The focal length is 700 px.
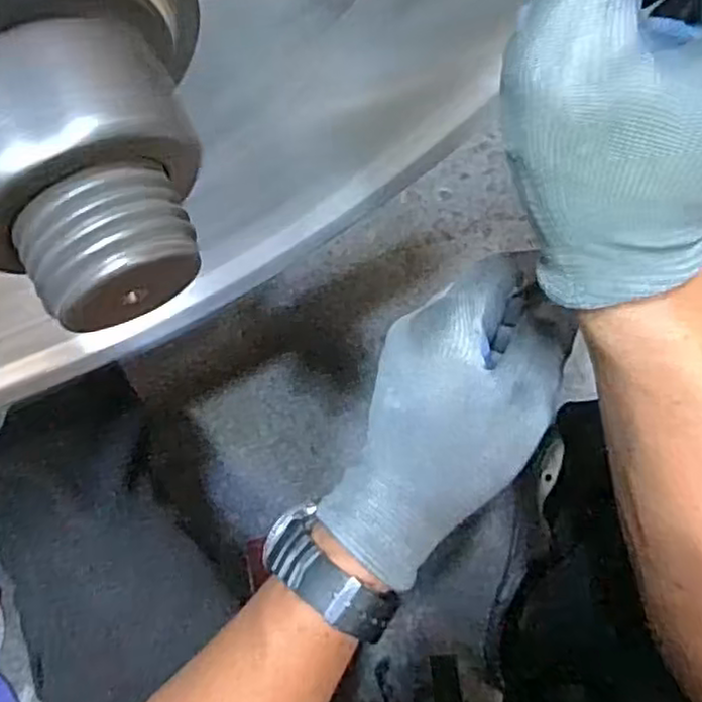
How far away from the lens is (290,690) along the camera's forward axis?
31.7cm

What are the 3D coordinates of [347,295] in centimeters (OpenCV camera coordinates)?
(-1.1, -7.7, 86.5)

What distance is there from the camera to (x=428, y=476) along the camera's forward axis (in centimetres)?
31.8

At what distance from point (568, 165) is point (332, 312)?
669mm

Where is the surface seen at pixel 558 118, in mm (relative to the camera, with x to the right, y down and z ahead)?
(56, -67, 196)

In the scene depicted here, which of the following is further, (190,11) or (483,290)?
(483,290)

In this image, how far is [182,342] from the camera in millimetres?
808

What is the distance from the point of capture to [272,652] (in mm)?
316

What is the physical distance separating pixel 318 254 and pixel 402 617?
1.367ft

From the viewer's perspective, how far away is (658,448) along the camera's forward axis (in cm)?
27.0

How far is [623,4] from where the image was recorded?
0.181 meters

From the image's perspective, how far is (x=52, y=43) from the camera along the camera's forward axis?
13.0cm

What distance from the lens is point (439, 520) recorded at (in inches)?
12.58

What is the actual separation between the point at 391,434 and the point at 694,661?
0.147 meters

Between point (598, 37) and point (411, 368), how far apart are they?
17.7cm

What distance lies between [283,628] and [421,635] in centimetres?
51.1

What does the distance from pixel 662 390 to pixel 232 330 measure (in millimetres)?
631

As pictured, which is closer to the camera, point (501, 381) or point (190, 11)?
point (190, 11)

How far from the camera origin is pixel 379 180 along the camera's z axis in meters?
0.393

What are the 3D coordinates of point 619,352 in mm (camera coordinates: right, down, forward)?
(90, -2, 252)
